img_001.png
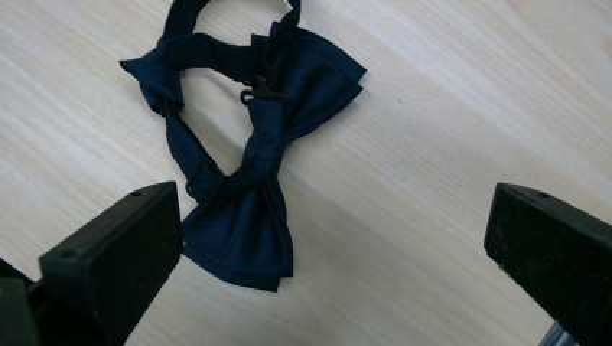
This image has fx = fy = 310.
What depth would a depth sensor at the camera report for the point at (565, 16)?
Depth: 15.2 cm.
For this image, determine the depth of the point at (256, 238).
Close to 14.9 cm.
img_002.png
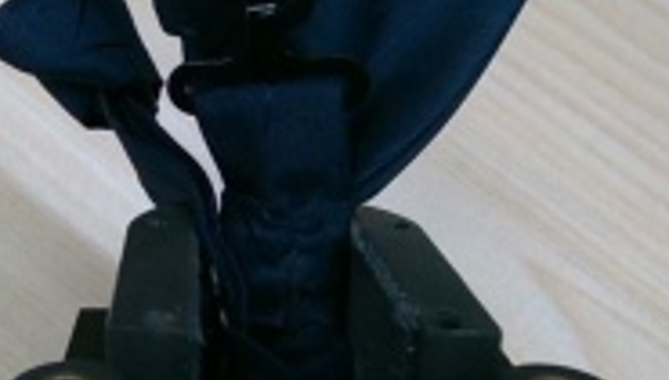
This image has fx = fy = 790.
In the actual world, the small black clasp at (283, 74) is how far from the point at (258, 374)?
About 3.6 cm, straight-line.
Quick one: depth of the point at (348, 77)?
9.7 cm or so.
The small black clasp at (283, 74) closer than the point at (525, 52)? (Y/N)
Y
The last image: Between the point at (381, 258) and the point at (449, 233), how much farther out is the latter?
The point at (449, 233) is 12.8 cm farther back.
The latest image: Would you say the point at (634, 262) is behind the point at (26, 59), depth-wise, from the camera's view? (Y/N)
Y
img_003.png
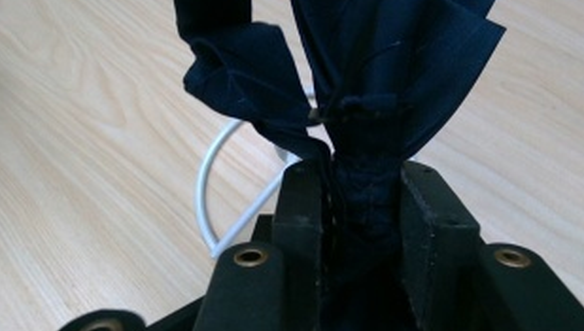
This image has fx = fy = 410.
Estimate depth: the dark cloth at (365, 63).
Maybe 9.1 cm.
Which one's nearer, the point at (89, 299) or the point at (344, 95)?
the point at (344, 95)
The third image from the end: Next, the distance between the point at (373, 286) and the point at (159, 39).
Roughly 15.8 cm in a straight line.
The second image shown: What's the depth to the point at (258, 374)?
The point at (258, 374) sits about 9.2 cm away.
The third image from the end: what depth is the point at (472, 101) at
15.3 cm.
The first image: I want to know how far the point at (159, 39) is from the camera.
It's roughly 14.9 cm from the lens.
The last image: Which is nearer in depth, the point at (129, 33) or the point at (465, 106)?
It looks like the point at (465, 106) is nearer.
